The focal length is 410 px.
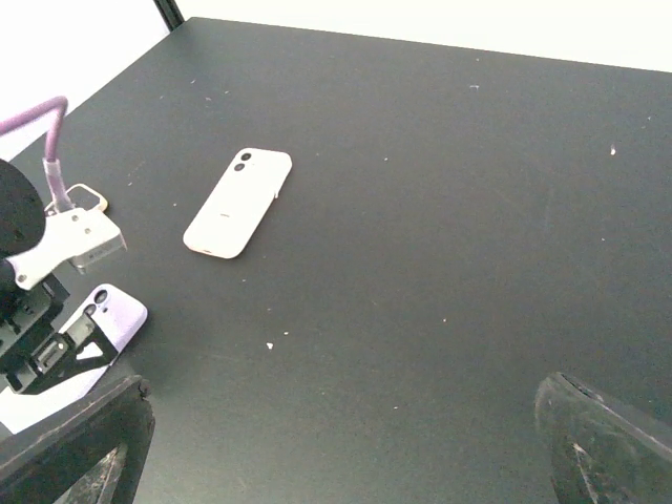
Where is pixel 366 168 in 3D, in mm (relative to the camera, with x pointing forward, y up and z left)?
(467, 96, -40)

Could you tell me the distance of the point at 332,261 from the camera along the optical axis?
15.94 inches

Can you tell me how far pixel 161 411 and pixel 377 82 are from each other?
470 millimetres

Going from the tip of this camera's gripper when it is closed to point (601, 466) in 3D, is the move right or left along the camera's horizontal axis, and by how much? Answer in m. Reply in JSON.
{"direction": "right", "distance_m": 0.047}

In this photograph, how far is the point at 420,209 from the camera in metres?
0.42

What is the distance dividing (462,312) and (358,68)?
401mm

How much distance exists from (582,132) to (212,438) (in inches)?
18.23

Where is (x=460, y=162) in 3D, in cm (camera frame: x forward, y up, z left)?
(44.1, 9.8, -13.8)

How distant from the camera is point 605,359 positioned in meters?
0.30

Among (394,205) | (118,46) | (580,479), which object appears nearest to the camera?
(580,479)

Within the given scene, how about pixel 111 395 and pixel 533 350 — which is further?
pixel 533 350

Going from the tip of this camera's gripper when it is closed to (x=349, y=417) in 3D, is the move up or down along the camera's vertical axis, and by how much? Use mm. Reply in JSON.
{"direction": "down", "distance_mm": 94}

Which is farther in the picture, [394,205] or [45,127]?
[45,127]

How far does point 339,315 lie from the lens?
37.0 cm

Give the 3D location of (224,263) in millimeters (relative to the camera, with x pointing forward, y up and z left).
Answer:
(435, -10, 114)

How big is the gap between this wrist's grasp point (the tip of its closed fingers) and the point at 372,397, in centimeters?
24.2

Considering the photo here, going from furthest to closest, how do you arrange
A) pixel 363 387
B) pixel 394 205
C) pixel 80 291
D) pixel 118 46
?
pixel 118 46 → pixel 80 291 → pixel 394 205 → pixel 363 387

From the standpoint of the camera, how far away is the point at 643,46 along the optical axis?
1.463 ft

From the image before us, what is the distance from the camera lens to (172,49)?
760 mm

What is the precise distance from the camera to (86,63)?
759mm

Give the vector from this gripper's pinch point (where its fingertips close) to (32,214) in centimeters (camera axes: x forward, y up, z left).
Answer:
(15.0, 5.7, 18.4)

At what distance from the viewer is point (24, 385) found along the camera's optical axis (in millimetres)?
292

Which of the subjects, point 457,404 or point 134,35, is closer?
point 457,404

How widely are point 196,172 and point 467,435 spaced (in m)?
0.43

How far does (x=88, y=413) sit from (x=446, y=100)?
51.7 cm

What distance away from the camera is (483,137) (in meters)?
0.45

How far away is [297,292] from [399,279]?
9.7 cm
